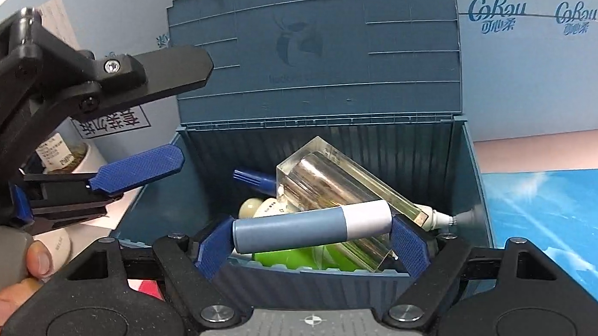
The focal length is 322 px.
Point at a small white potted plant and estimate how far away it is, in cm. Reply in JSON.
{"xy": [71, 157], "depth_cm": 29.4}
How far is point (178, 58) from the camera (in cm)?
9.7
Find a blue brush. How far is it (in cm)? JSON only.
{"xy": [254, 179], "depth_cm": 23.9}
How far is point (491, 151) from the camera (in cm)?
28.0
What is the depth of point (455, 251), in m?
0.080
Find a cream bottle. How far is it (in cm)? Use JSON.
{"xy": [254, 206], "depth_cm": 23.2}
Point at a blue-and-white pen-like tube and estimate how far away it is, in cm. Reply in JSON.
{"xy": [309, 227], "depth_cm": 11.8}
